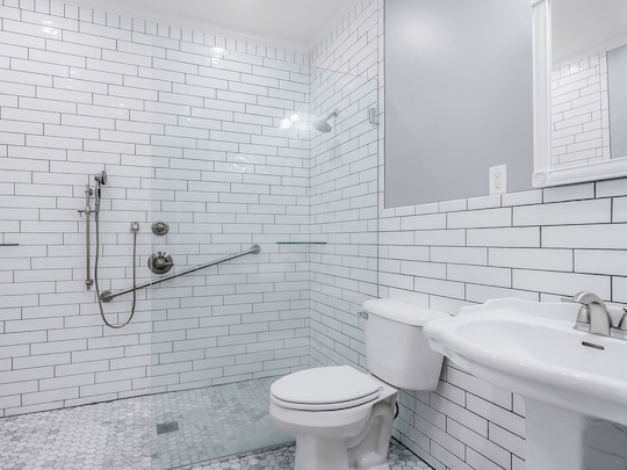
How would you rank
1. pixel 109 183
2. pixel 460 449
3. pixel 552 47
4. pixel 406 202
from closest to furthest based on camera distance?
pixel 552 47
pixel 460 449
pixel 406 202
pixel 109 183

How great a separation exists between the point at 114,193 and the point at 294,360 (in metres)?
1.62

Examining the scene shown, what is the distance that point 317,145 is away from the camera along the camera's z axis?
2325mm

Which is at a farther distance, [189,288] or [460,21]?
[189,288]

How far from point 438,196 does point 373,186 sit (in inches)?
19.4

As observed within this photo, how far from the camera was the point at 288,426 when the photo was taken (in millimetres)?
1431

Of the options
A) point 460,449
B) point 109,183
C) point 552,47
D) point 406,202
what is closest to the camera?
point 552,47

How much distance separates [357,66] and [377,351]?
1786 millimetres

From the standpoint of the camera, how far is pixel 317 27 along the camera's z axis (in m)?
2.74

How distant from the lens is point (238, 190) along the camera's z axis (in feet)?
6.61

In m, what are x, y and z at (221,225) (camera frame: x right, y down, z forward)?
(-0.52, -0.05, 1.98)

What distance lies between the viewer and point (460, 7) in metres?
1.66

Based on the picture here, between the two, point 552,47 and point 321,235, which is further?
point 321,235

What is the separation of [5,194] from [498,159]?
2727 mm

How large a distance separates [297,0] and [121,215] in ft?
6.13

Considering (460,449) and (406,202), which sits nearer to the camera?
(460,449)

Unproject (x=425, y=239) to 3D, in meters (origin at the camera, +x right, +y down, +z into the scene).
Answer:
(0.56, 0.02, 1.83)

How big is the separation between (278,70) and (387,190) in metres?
1.31

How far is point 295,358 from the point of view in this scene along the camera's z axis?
7.07ft

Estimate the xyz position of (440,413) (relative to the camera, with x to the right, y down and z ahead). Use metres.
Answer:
(0.60, 0.84, 1.73)

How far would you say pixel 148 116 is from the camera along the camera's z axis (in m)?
2.48

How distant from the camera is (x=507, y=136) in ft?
4.79

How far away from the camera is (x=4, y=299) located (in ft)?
6.97
